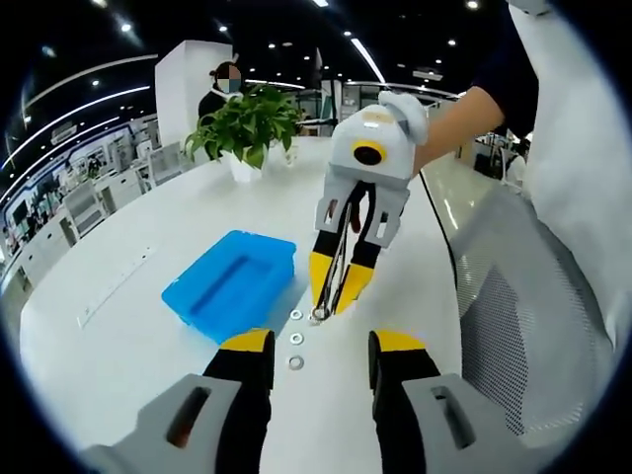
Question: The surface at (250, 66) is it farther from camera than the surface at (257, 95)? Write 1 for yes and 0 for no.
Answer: 1

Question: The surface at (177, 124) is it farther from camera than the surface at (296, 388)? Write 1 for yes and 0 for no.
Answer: 1

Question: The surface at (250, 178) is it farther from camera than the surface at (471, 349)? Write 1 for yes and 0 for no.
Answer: 1

